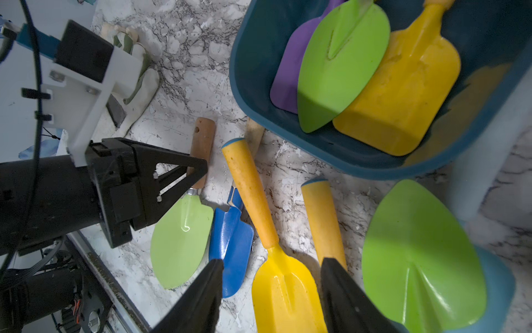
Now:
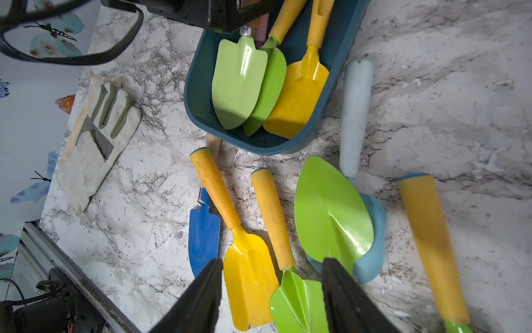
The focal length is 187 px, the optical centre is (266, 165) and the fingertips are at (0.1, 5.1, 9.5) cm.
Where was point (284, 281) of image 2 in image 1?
out of view
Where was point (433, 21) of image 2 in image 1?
out of view
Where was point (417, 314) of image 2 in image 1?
out of view
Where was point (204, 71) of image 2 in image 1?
[259, 34]
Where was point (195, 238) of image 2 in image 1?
[219, 242]
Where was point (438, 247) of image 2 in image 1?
out of view
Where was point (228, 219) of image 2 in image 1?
[265, 236]
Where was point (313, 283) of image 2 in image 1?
out of view
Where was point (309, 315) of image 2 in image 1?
out of view
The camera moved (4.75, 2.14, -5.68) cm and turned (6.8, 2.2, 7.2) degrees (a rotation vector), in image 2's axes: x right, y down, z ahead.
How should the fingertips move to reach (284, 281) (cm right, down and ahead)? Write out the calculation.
Same point in image 1: out of view, so can't triangulate
Depth ≈ 18.5 cm
Right of the camera ≈ 1.8 cm
Down from the camera ≈ 10.7 cm
Offset = (right, down, depth) - fingertips = (1.8, 10.7, 18.5) - (0.1, 5.1, 9.5) = (1.7, 5.6, 9.0) cm
Would the fingertips close on that exact spot? no
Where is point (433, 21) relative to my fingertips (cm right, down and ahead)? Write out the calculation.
Same point in image 1: out of view, so can't triangulate
Depth ≈ 18.5 cm
Right of the camera ≈ 16.6 cm
Down from the camera ≈ -13.4 cm
Offset = (right, down, depth) - fingertips = (16.6, -13.4, 18.5) - (0.1, 5.1, 9.5) = (16.5, -18.5, 9.0) cm
Would the fingertips close on that exact spot? no
